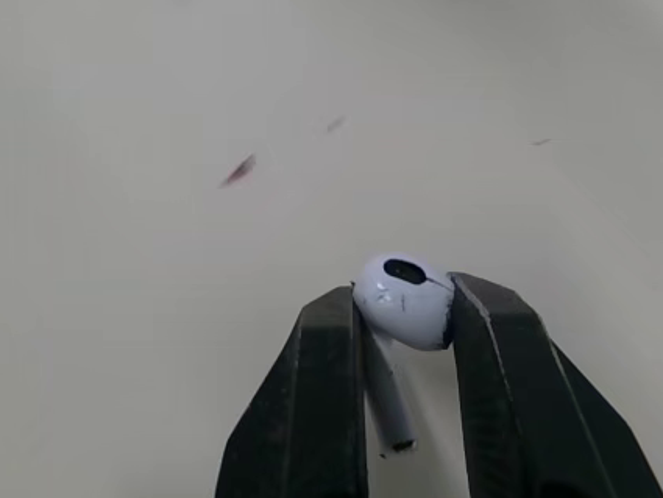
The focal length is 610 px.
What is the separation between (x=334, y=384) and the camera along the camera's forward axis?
0.070 m

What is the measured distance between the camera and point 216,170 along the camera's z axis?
13.4 cm

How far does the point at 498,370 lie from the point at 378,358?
2.8 centimetres

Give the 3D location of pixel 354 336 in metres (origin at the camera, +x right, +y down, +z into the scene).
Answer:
(0.003, 0.011, 0.078)

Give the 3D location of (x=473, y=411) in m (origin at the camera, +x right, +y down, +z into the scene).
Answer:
(0.018, 0.021, 0.078)

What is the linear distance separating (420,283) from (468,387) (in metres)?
0.019

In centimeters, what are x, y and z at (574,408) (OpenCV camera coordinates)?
(2.7, 1.7, 6.6)

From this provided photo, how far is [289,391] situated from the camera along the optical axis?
71 mm

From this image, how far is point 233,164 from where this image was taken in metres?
0.135

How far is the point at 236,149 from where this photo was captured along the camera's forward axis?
0.136m

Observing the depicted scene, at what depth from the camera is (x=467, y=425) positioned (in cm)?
8.1

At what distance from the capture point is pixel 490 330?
0.247 ft

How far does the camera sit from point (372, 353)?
9.5cm

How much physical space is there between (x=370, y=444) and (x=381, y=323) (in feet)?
0.073

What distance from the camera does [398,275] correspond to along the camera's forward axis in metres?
0.096
